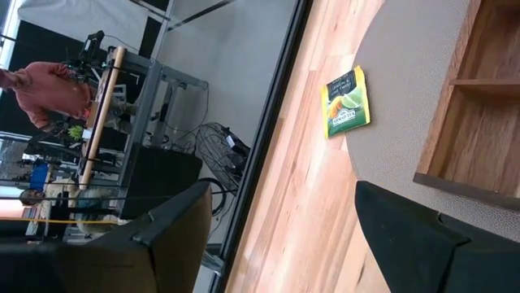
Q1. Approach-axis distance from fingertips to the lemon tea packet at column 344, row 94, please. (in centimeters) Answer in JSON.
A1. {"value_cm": 23.3}

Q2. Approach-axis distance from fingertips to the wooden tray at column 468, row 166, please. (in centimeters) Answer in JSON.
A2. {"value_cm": 9.9}

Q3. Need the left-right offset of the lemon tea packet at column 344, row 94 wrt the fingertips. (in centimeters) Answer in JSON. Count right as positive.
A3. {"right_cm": 9.1}

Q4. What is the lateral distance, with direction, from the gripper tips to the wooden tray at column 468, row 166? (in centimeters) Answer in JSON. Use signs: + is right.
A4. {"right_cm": 15.8}

